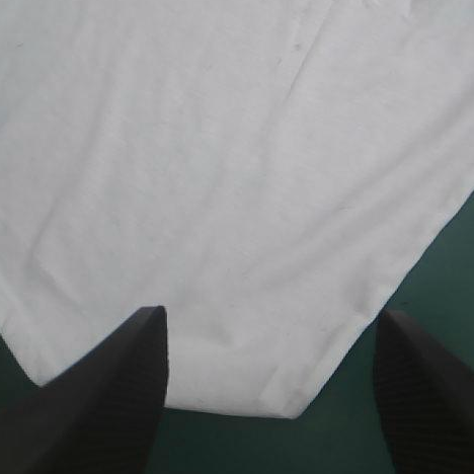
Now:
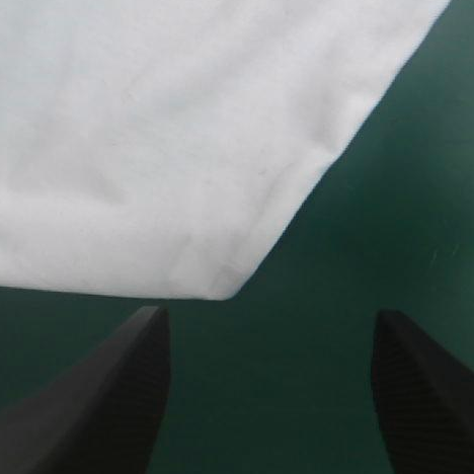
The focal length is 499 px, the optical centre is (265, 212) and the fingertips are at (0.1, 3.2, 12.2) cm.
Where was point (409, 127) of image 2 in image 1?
[413, 306]
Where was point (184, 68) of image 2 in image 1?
[280, 264]
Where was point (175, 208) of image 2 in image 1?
[267, 349]
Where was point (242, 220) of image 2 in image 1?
[310, 358]
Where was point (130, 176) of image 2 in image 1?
[239, 327]
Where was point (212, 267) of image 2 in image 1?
[288, 391]
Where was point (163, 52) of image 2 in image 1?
[268, 254]
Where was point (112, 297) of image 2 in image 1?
[216, 414]
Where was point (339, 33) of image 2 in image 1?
[372, 251]
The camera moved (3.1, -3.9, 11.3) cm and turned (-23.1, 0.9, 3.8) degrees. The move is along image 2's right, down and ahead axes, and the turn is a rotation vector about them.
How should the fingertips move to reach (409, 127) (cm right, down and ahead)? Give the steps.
Match in image 1: (413, 306)
Lens distortion: small
Without the rotation = (413, 306) rotated by (23.1, -0.9, -3.8) degrees = (405, 92)
Parallax in y = 92 - 127 = -35 px
Pixels from centre = 92 - 212 = -120 px
Depth = (focal length * move down - pixels from centre * move ahead) / parallax = (499 * (-3.9) - (-120) * 11.3) / (-35) = (-1946.1 - (-1356)) / (-35) = -590.1 / (-35) = 16.9 cm
Right of the camera = (x - centre x) * depth / focal length = (409 - 265) * 16.9 / 499 = 4.9 cm
Down from the camera = (y - centre y) * depth / focal length = (127 - 212) * 16.9 / 499 = -2.9 cm
Offset = (right, down, depth) - fingertips = (4.9, -2.9, 16.9) - (0.1, 3.2, 12.2) = (4.8, -6.1, 4.7) cm
Between the fingers? no
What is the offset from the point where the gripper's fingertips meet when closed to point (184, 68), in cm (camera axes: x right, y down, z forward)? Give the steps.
Match in image 1: (280, 264)
Lens distortion: small
Without the rotation = (280, 264) rotated by (23.1, -0.9, -3.8) degrees = (269, 57)
Parallax in x = 269 - 184 = 85 px
Pixels from centre = 269 - 265 = 4 px
Depth = (focal length * move right - pixels from centre * move ahead) / parallax = (499 * 3.1 - 4 * 11.3) / 85 = (1546.9 - 45.2) / 85 = 1501.7 / 85 = 17.7 cm
Right of the camera = (x - centre x) * depth / focal length = (184 - 265) * 17.7 / 499 = -2.9 cm
Down from the camera = (y - centre y) * depth / focal length = (68 - 212) * 17.7 / 499 = -5.1 cm
Offset = (right, down, depth) - fingertips = (-2.9, -5.1, 17.7) - (0.1, 3.2, 12.2) = (-3.0, -8.3, 5.5) cm
Between the fingers? no
